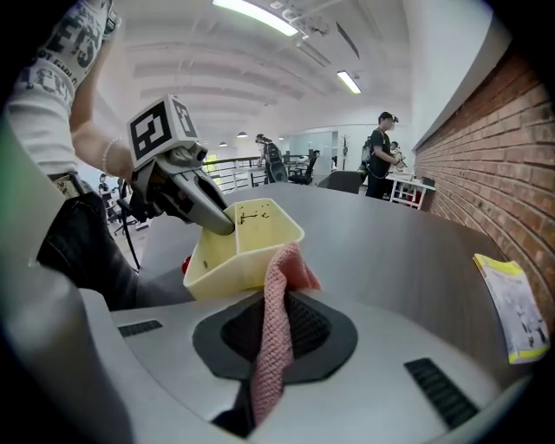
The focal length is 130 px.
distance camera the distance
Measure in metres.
I can't spot any distance.
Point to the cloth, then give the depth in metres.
<279, 277>, 0.094 metres
